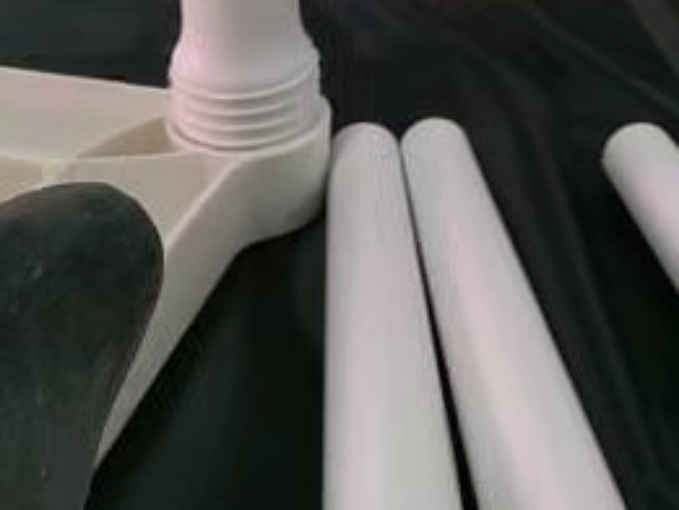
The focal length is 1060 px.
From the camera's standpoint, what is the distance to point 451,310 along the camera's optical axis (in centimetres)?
25.8

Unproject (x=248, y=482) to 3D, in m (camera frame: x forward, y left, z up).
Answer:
(0.246, 0.020, -0.050)

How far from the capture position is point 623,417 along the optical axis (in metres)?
0.254

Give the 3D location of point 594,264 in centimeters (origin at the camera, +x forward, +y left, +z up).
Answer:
(30.9, -7.5, -0.2)

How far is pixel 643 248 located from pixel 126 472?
6.51 inches

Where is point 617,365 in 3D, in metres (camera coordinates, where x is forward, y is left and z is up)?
(0.271, -0.071, -0.028)

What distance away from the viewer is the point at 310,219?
0.331 meters

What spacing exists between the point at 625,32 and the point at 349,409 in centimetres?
31.2

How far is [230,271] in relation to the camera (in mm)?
314

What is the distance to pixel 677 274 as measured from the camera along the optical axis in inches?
11.35

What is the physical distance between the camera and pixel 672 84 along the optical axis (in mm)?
425

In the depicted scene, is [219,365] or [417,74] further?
[417,74]

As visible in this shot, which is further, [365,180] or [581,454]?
[365,180]

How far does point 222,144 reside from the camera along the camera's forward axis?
12.21 inches

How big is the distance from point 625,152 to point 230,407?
0.157m

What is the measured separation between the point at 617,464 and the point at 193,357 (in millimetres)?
110

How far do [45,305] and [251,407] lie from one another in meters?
0.192

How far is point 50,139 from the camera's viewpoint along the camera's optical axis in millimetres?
331

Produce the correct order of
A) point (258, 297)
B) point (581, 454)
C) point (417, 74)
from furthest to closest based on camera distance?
point (417, 74)
point (258, 297)
point (581, 454)

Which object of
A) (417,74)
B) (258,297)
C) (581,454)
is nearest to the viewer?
(581,454)

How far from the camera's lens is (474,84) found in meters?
0.424

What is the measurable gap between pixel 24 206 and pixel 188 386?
19.0 centimetres

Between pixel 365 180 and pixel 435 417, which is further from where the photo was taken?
pixel 365 180
